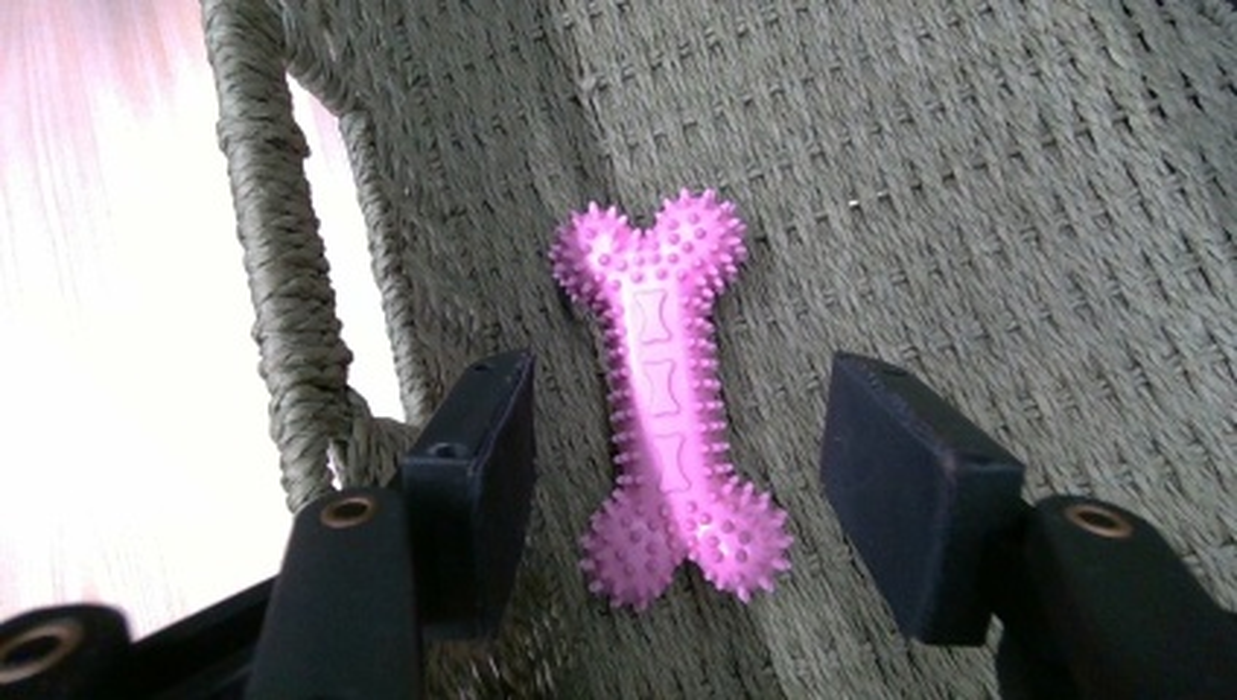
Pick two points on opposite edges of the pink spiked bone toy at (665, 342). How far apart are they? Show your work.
True size ≈ 9.1 cm
Edge pixels: (654, 226), (685, 554)
Size in the image = √((685 - 654)² + (554 - 226)²) = 329 px
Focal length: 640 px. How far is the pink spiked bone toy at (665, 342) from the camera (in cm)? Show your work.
Distance from the camera = focal length · true size / size in the image = 640 · 9.1 / 329 = 17.7 cm
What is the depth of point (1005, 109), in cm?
20.2
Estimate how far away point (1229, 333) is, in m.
0.182
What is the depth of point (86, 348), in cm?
24.5
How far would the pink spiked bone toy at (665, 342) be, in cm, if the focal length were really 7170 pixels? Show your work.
Distance from the camera = focal length · true size / size in the image = 7170 · 9.1 / 329 = 198.3 cm
